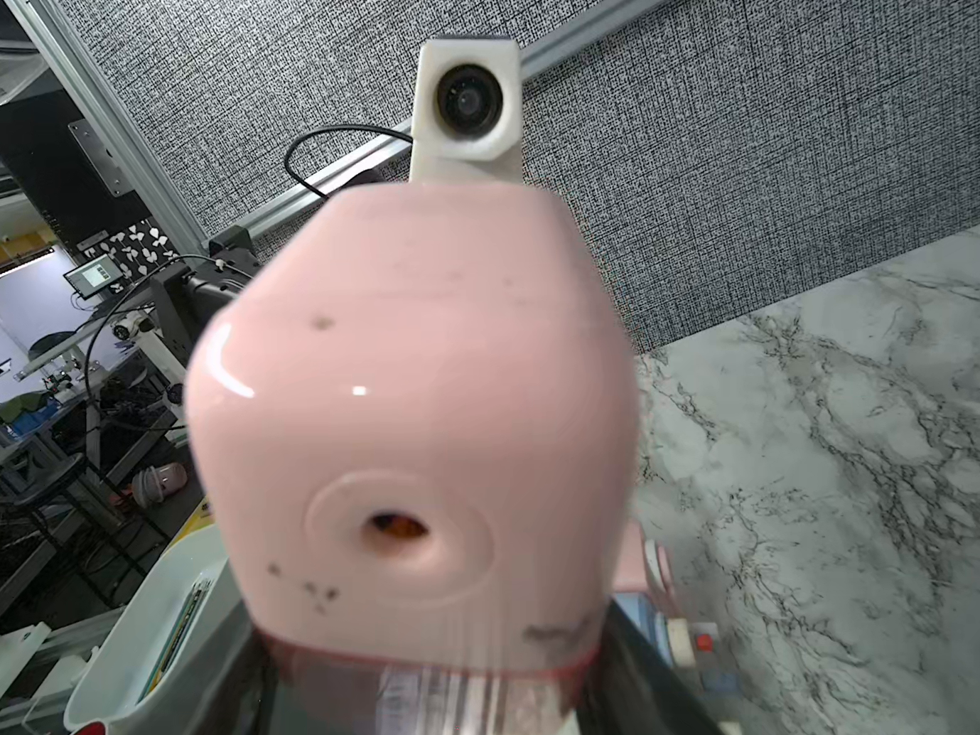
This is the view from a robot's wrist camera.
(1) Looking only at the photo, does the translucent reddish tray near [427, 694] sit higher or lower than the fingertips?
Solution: lower
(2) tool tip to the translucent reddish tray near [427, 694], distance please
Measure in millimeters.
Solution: roughly 26 mm
